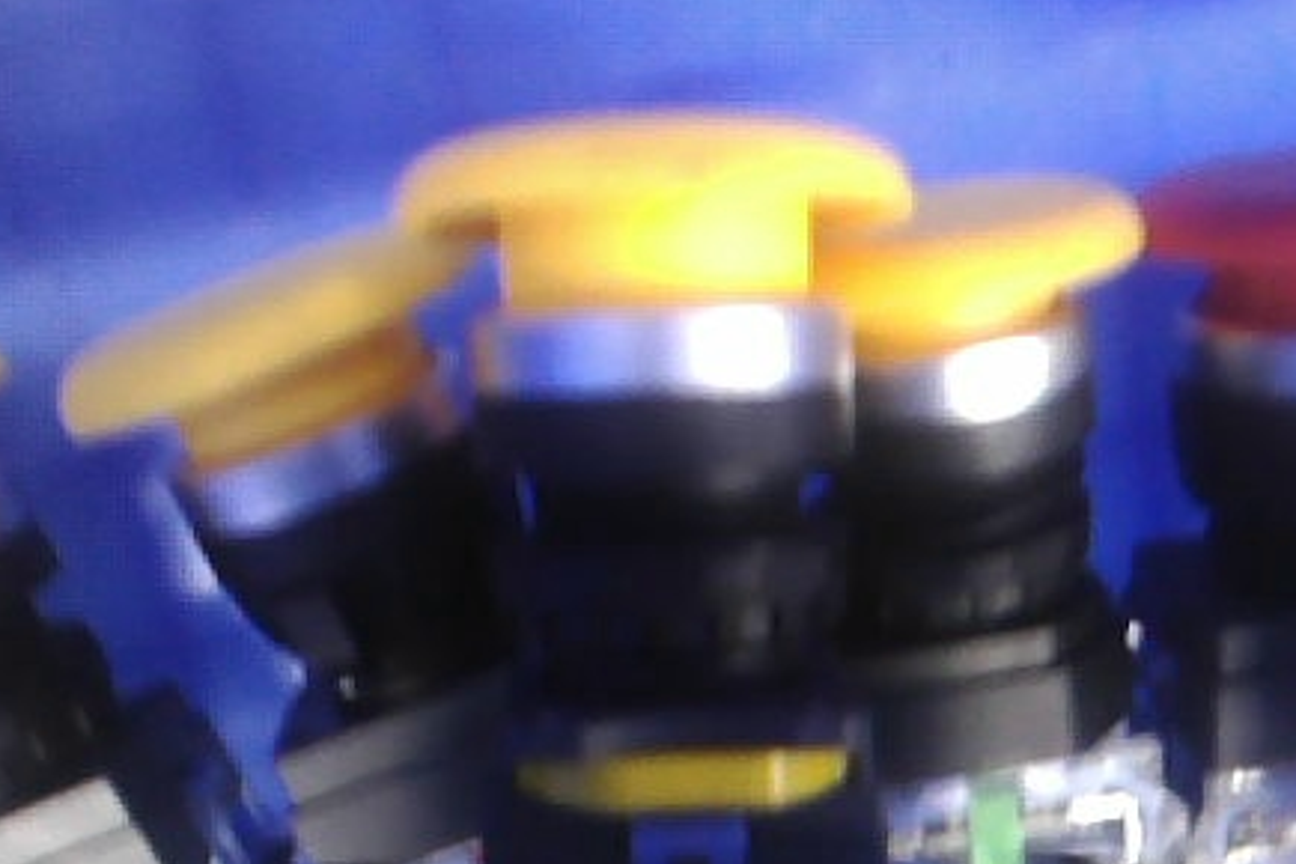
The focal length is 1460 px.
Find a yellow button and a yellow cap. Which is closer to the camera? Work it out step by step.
Yellow button: at (302, 347), depth ≈ 12.0 cm
Yellow cap: at (615, 210), depth ≈ 9.9 cm
Compare the depths: 9.9 < 12.0
Answer: yellow cap
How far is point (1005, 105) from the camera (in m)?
0.152
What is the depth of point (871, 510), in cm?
13.7
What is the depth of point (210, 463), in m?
0.124
